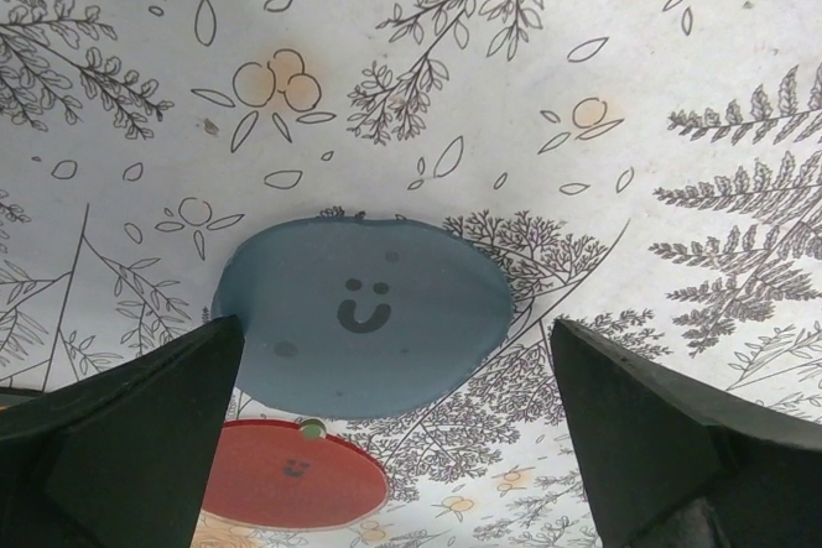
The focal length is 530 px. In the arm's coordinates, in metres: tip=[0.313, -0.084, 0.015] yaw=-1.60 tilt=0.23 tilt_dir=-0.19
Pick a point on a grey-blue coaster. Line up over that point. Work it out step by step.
Grey-blue coaster: at (368, 302)
Going straight down, the gripper lands at: (394, 326)
Offset right in the image ≈ -0.006 m
Offset up in the image ≈ 0.009 m
Image right, in the arm's axes = (cos(yaw), sin(yaw)) = (cos(-1.60), sin(-1.60)) = (-0.029, -1.000)
Image up, in the arm's axes = (-sin(yaw), cos(yaw)) = (1.000, -0.029)
Move = offset right × image right + offset up × image up = -0.006 × (-0.029, -1.000) + 0.009 × (1.000, -0.029) = (0.009, 0.006) m
New position = tip + move = (0.313, -0.084) + (0.009, 0.006) = (0.322, -0.078) m
Length of the move = √(0.009² + 0.006²) = 0.011 m
Lined up before the move (within 0.02 m)? 0.011 < 0.02, so yes
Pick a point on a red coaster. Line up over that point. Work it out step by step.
Red coaster: at (292, 483)
Going straight down, the gripper lands at: (394, 326)
Offset right in the image ≈ -0.040 m
Offset up in the image ≈ -0.092 m
Image right, in the arm's axes = (cos(yaw), sin(yaw)) = (cos(-1.60), sin(-1.60)) = (-0.029, -1.000)
Image up, in the arm's axes = (-sin(yaw), cos(yaw)) = (1.000, -0.029)
Move = offset right × image right + offset up × image up = -0.040 × (-0.029, -1.000) + (-0.092) × (1.000, -0.029) = (-0.091, 0.043) m
New position = tip + move = (0.313, -0.084) + (-0.091, 0.043) = (0.222, -0.041) m
Length of the move = √((-0.091)² + 0.043²) = 0.101 m
Lined up before the move (within 0.02 m)? 0.101 ≥ 0.02, so no
